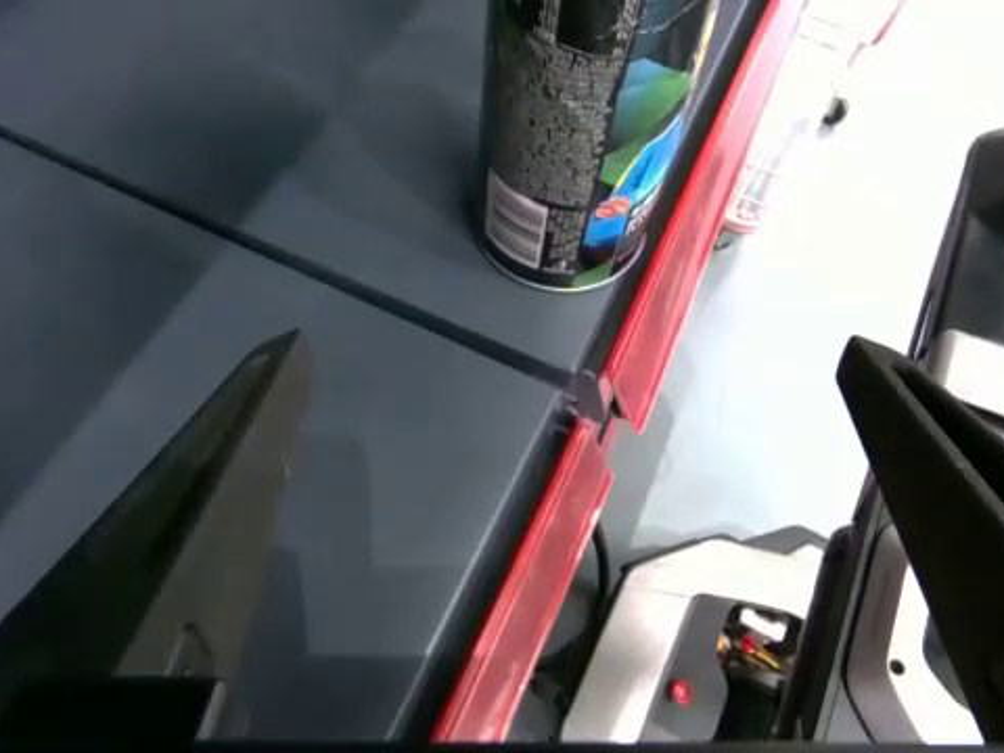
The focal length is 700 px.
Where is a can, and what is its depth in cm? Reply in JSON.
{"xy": [597, 61], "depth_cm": 17.7}
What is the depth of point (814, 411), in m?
1.227
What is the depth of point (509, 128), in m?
0.204
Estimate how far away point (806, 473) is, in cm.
116.0
